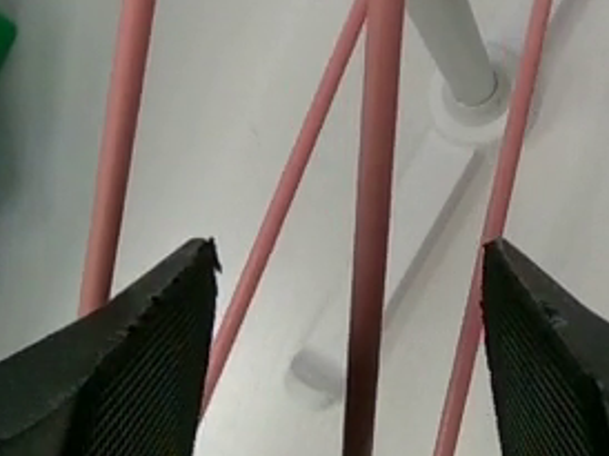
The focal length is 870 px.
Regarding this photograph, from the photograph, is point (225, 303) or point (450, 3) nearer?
point (450, 3)

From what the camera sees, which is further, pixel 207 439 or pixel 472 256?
pixel 207 439

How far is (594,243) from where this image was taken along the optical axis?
449 millimetres

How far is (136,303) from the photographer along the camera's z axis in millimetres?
115

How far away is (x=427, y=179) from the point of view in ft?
1.529

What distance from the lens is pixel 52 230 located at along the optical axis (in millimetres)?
564

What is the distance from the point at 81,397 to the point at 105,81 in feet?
1.664

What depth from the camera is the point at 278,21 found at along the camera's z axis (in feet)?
1.750

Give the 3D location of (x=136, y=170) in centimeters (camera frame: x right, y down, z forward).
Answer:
(-10.4, -3.7, 55.0)

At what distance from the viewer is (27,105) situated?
588mm

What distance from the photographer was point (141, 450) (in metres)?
0.104

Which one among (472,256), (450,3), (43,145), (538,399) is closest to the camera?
(538,399)

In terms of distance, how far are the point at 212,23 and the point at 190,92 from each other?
0.047 metres

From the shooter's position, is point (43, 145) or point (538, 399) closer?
point (538, 399)

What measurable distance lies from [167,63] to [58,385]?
0.486m

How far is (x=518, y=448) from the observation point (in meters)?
0.118

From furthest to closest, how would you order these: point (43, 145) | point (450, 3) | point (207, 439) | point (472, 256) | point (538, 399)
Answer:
point (43, 145), point (207, 439), point (472, 256), point (450, 3), point (538, 399)

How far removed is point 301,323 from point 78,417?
41.6cm

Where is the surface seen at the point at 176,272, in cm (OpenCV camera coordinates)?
(-1.8, 0.6, 13.0)

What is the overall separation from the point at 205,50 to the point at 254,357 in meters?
0.192

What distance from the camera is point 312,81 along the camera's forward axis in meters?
0.519

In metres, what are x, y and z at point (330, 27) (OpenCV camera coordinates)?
(0.016, -0.122, 0.521)

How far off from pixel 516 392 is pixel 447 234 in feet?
1.186
